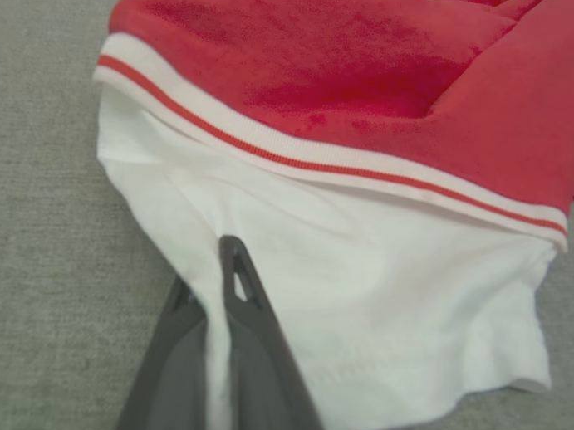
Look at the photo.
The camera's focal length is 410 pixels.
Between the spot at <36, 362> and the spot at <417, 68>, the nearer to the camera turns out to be the spot at <36, 362>.
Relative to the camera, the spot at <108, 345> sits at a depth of 100 mm.
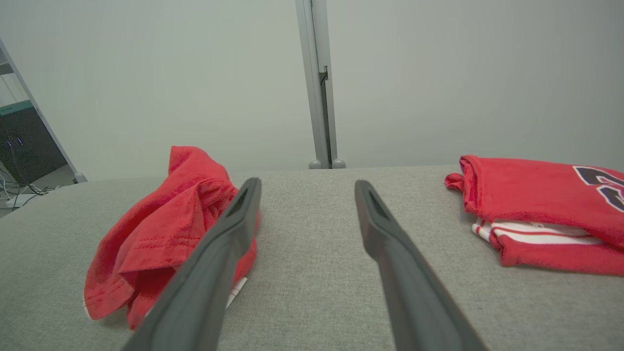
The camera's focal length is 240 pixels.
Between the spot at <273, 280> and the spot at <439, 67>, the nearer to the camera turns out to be the spot at <273, 280>.
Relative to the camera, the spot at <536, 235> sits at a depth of 207 mm.
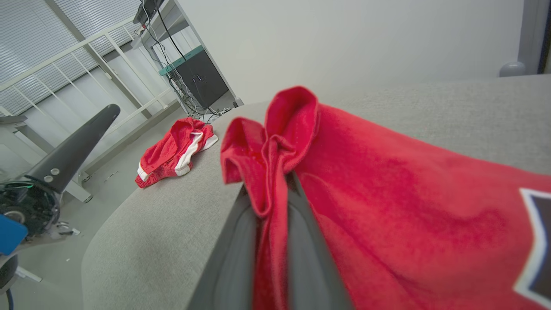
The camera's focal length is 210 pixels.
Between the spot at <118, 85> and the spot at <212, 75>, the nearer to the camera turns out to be the spot at <212, 75>.
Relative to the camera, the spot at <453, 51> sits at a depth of 435 mm.
